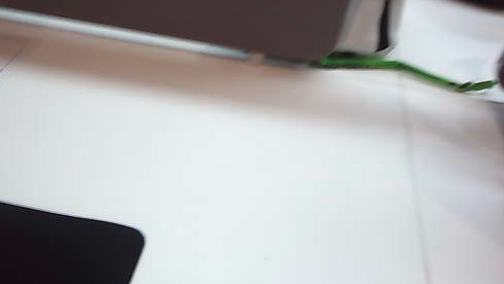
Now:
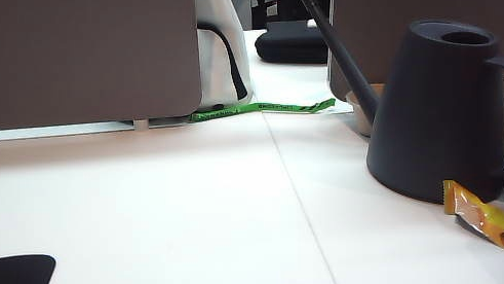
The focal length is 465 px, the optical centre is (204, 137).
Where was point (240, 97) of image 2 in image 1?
[379, 49]
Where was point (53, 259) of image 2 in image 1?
[142, 236]
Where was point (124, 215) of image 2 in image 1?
[222, 192]
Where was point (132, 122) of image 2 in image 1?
[246, 53]
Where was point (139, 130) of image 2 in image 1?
[251, 63]
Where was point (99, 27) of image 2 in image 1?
out of view
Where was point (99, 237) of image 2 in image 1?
[192, 215]
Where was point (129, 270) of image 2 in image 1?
[219, 275]
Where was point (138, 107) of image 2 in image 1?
[257, 39]
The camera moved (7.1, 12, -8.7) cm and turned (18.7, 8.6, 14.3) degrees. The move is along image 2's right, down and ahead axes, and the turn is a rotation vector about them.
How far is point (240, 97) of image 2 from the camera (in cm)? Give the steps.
Match in image 1: (379, 49)
Lens distortion: small
Without the rotation = (379, 49) rotated by (-18.7, -8.6, -14.3) degrees = (294, 172)
Disparity in y = 172 - 97 = 75 px
Pixels from centre = 172 - 137 = 35 px
Depth = (focal length * move down - pixels from centre * move ahead) / disparity = (465 * 12 - 35 * (-8.7)) / 75 = (5580 - (-304.5)) / 75 = 5884.5 / 75 = 78.5 cm
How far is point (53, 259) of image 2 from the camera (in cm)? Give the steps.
Match in image 1: (142, 236)
Lens distortion: small
Without the rotation = (142, 236) rotated by (-18.7, -8.6, -14.3) degrees = (107, 443)
Disparity in y = 443 - 259 = 184 px
Pixels from centre = 443 - 137 = 306 px
Depth = (focal length * move down - pixels from centre * move ahead) / disparity = (465 * 12 - 306 * (-8.7)) / 184 = (5580 - (-2662.2)) / 184 = 8242.2 / 184 = 44.8 cm
